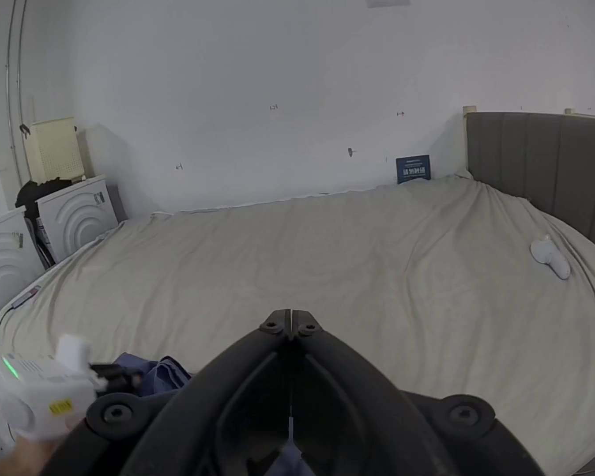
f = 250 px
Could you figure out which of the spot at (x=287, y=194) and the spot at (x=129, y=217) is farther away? the spot at (x=129, y=217)
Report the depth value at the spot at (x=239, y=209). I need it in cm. 118 centimetres
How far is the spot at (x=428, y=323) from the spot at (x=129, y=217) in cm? 195 centimetres
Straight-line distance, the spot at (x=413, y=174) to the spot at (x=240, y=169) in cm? 91 centimetres
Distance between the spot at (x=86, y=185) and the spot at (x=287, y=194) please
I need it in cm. 130 centimetres
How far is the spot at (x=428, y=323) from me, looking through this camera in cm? 38 centimetres
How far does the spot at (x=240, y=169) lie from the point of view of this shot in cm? 130 centimetres
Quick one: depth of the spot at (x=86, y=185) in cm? 121 centimetres
